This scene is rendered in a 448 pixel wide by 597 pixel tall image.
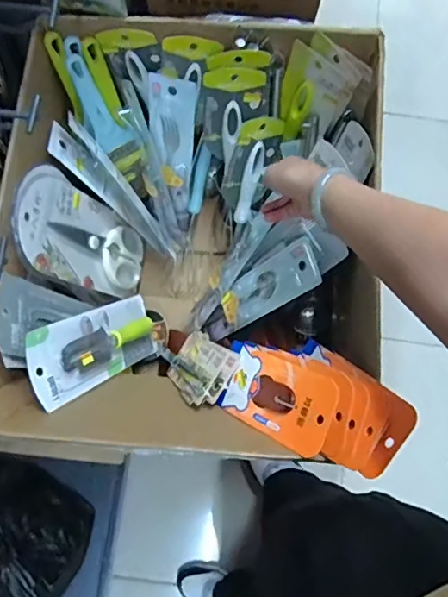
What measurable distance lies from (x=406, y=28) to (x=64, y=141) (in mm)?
1110

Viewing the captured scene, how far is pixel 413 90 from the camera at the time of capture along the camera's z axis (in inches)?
57.80

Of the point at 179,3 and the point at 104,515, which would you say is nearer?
the point at 179,3

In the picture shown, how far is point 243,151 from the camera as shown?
697mm

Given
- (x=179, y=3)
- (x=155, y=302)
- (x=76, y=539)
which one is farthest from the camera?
(x=76, y=539)

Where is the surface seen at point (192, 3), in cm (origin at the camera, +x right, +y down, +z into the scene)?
(-3.9, -36.4, 65.0)

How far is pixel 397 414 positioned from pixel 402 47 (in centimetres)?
125.7

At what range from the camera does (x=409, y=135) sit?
4.773 feet

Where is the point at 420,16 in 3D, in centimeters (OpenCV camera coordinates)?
(50.4, -72.1, 136.0)

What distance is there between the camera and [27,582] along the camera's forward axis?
99.2cm

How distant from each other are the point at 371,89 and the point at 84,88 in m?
0.35

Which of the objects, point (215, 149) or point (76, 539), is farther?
point (76, 539)

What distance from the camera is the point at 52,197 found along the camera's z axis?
0.63 m

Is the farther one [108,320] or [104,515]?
[104,515]

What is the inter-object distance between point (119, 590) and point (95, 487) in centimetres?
28.4

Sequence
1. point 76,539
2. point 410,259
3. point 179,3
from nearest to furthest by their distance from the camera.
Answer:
point 410,259, point 179,3, point 76,539

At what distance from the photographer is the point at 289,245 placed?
2.297 ft

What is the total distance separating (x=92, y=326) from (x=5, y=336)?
0.417ft

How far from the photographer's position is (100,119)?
2.267 feet

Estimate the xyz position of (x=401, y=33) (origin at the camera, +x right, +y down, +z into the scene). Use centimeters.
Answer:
(47.2, -70.3, 140.8)

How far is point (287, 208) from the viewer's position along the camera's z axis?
0.64 meters

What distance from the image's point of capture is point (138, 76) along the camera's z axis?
0.68 metres

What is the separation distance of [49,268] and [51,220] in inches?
2.29
